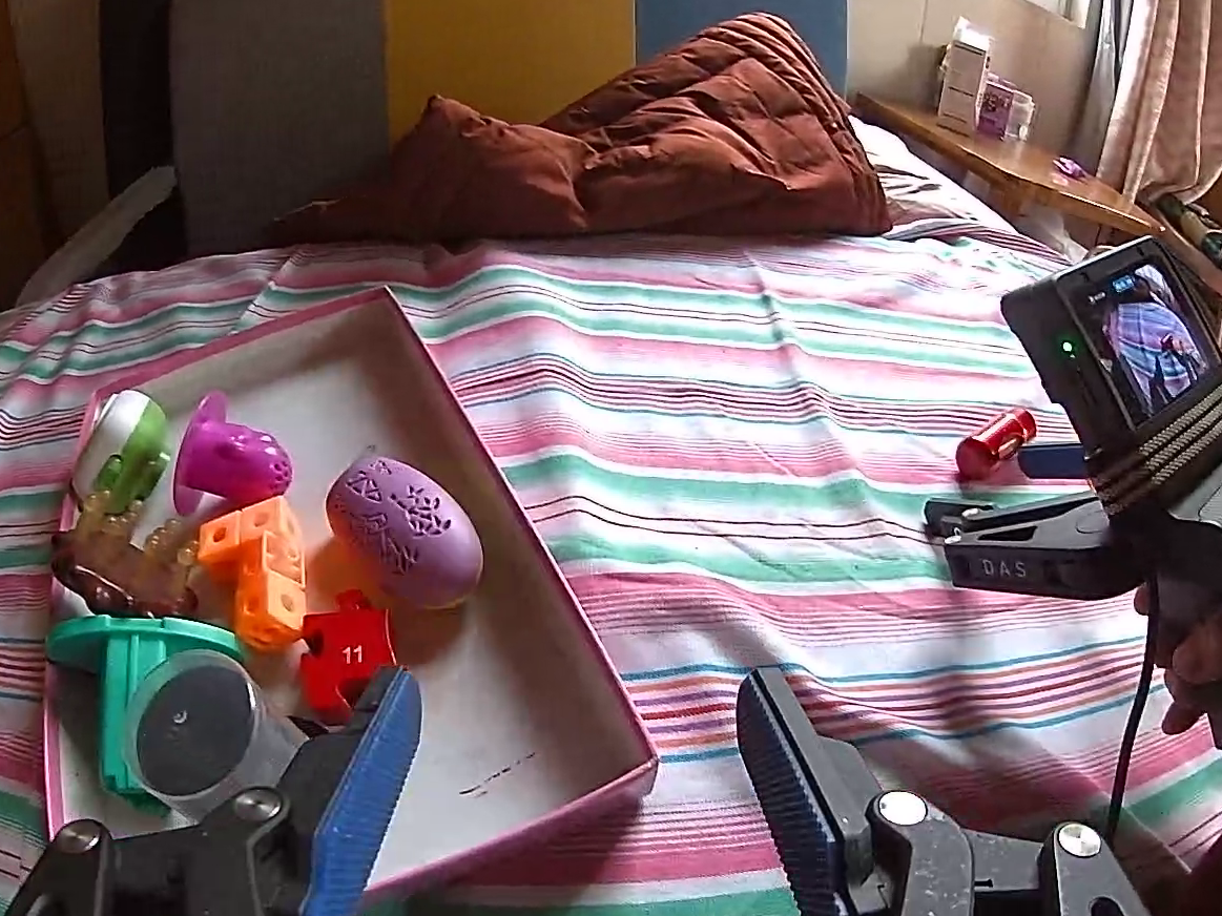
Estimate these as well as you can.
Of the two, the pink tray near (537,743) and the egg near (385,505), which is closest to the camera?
pink tray
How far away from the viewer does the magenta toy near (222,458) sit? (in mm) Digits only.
237
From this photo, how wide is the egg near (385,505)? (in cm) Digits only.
3.6
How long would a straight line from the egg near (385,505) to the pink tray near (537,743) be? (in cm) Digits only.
9.9
